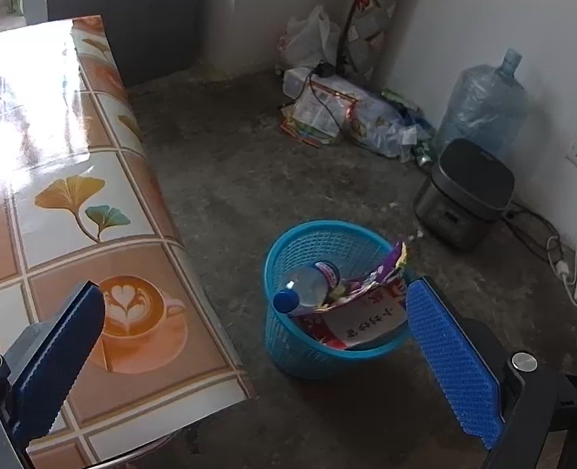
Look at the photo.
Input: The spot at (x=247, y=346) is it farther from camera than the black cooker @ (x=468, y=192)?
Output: No.
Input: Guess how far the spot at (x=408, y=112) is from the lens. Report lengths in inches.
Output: 53.9 inches.
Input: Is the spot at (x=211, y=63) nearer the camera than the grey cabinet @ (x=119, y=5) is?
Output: No.
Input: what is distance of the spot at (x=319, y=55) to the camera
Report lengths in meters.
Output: 1.337 meters.
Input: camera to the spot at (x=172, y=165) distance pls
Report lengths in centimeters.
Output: 96.7 centimeters.
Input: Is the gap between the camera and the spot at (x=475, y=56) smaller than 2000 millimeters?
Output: Yes.
